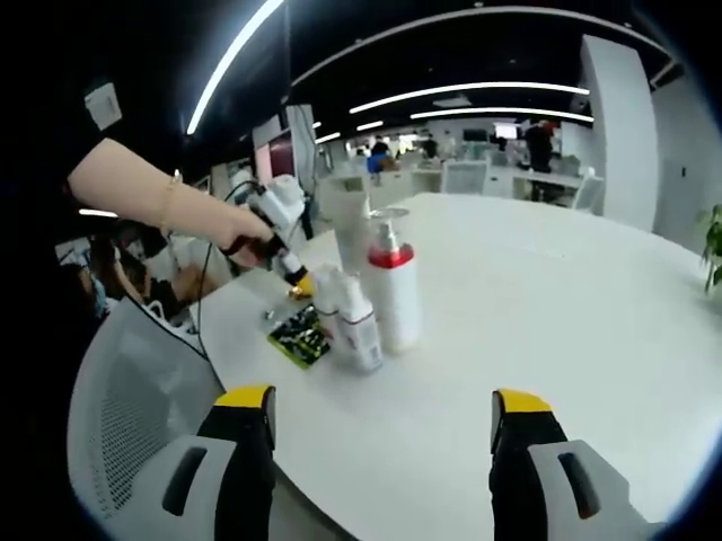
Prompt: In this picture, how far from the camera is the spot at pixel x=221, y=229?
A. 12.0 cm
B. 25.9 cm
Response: B

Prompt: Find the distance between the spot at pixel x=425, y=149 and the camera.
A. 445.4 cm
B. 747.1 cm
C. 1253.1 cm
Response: A

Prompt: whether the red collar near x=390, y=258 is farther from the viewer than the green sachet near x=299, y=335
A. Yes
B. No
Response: B

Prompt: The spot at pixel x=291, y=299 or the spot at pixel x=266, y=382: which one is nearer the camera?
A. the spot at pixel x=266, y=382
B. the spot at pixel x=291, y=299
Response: A

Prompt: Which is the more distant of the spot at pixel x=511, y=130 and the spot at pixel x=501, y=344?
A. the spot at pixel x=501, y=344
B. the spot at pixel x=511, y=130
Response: B

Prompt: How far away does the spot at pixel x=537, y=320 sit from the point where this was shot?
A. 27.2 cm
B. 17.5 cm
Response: A

